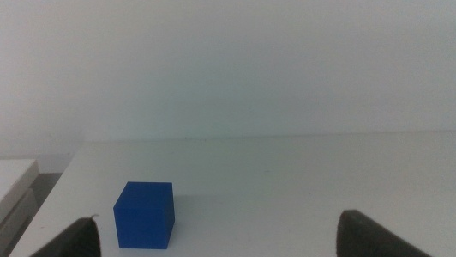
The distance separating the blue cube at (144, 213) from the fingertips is 27.7 cm.
